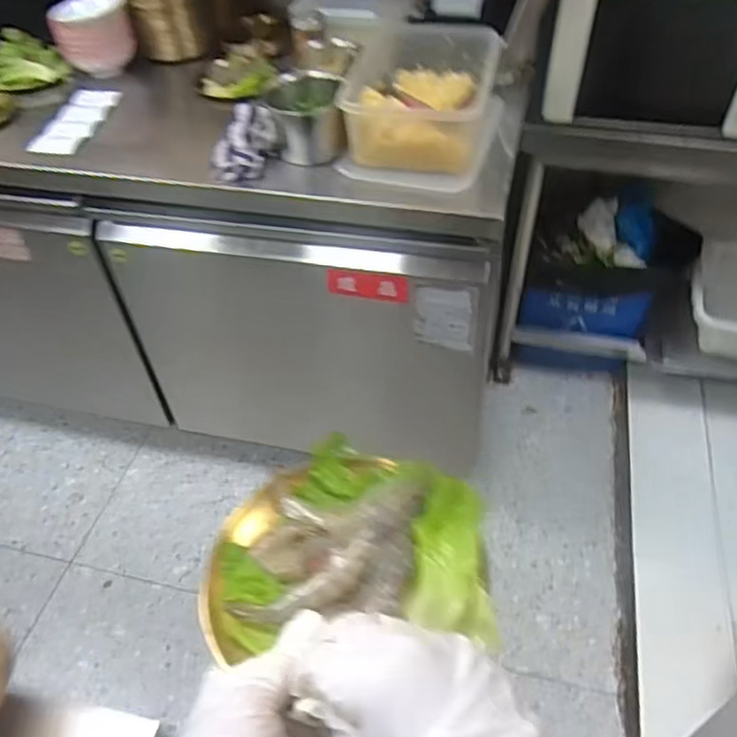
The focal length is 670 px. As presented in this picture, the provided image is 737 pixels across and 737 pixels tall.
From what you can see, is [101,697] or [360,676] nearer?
[360,676]

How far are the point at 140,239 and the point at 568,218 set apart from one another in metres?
0.934

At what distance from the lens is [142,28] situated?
1308 millimetres

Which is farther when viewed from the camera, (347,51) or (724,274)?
(724,274)

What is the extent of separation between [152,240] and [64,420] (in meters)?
0.753

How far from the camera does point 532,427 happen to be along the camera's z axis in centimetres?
168.6

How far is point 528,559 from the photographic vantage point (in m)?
1.447

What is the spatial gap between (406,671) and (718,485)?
1.488m

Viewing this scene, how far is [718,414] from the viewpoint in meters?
1.765

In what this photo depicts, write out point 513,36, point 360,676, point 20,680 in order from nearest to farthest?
point 360,676
point 513,36
point 20,680

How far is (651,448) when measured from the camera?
1621 mm

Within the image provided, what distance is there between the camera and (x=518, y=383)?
1.775m

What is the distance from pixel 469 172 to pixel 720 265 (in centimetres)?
100.1

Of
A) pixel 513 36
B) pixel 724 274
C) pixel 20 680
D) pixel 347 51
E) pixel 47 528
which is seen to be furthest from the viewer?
pixel 724 274

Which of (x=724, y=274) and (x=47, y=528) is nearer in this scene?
(x=47, y=528)

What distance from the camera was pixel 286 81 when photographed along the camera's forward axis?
1.034 meters

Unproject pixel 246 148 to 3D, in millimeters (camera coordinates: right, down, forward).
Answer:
(-191, -343, 1045)

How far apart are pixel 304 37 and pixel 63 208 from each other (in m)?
0.512

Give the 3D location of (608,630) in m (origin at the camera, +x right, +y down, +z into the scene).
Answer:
(0.481, 0.526, 1.340)

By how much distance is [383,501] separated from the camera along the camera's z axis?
41.2cm

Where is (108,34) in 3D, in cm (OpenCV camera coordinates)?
(-50.0, -64.1, 128.3)

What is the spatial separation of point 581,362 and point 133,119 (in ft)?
4.149

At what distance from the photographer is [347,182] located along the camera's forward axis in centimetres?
108.7
